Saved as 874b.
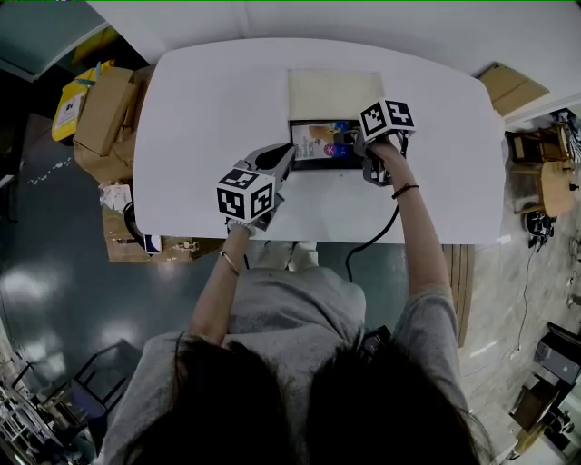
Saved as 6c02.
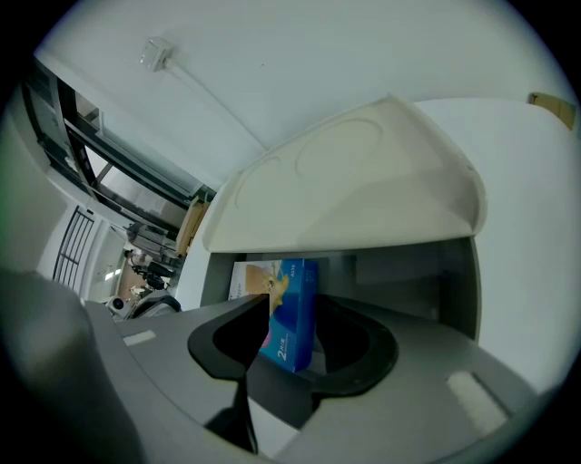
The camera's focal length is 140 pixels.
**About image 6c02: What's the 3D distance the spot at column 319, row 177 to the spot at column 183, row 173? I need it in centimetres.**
144.6 cm.

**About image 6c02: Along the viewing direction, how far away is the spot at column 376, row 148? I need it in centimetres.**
7.8 cm.

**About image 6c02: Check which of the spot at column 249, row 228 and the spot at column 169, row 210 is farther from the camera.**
The spot at column 169, row 210.

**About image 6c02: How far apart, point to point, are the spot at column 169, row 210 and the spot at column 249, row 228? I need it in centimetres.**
304.6 cm.

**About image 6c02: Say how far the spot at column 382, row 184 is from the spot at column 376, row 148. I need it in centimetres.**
3.3 cm.

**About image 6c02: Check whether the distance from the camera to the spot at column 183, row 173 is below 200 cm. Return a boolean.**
True

